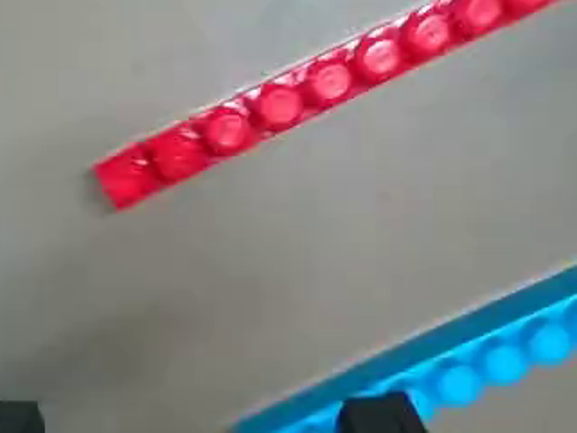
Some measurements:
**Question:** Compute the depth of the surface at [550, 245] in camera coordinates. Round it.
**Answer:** 19 inches

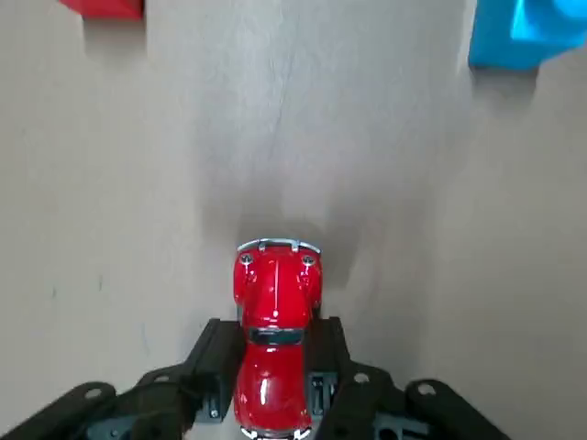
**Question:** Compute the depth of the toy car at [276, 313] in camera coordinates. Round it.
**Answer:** 6 inches

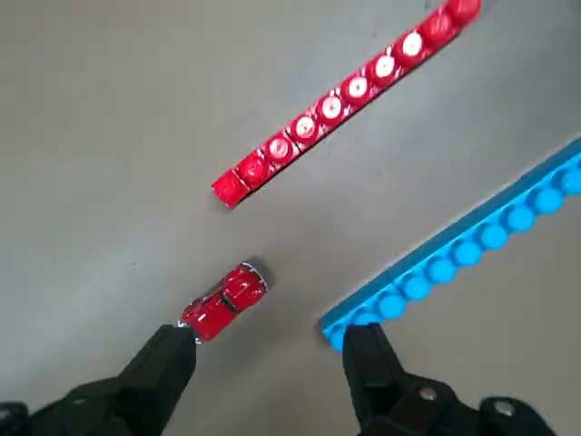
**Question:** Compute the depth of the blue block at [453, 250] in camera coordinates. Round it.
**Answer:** 14 inches

